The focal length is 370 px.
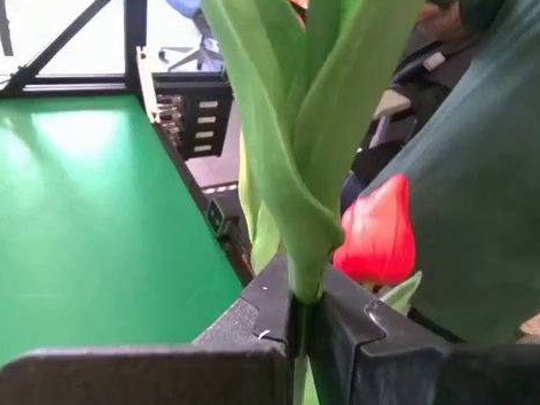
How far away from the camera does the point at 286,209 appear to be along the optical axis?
7.8 centimetres

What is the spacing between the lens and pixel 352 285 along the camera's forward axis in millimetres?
82

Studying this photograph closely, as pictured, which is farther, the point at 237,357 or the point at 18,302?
the point at 18,302

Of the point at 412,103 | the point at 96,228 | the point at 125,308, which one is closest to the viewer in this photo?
the point at 125,308

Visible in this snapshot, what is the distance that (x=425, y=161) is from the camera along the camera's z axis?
2.145 feet

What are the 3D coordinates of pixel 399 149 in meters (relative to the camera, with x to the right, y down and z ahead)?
(0.513, -0.209, 1.480)

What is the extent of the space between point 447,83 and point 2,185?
134.2cm

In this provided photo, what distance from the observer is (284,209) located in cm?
7.8

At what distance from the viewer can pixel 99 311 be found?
0.41 meters

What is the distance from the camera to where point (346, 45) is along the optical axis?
70mm

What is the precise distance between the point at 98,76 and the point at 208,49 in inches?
91.33

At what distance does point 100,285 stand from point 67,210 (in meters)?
0.14

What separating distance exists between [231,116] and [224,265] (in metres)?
0.61

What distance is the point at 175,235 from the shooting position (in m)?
0.53

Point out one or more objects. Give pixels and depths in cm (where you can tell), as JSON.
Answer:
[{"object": "leaves", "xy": [294, 122], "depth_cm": 7.8}, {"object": "green stem", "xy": [302, 296]}]

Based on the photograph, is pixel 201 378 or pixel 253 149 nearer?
pixel 201 378

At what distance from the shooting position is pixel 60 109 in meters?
0.69

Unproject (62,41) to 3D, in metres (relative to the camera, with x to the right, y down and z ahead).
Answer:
(-0.375, -0.290, 0.660)
